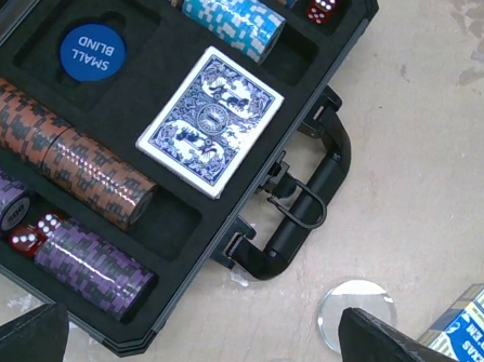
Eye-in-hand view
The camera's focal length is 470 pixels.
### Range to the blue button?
34.9 cm

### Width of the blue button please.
4.8 cm

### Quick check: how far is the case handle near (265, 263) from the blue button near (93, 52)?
20.4 cm

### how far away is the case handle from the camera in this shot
35.2 cm

